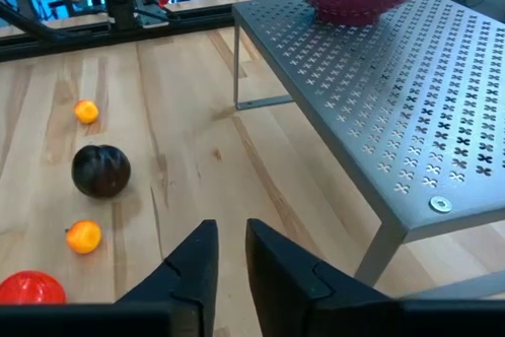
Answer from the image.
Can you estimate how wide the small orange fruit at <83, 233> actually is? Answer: 1.2 inches
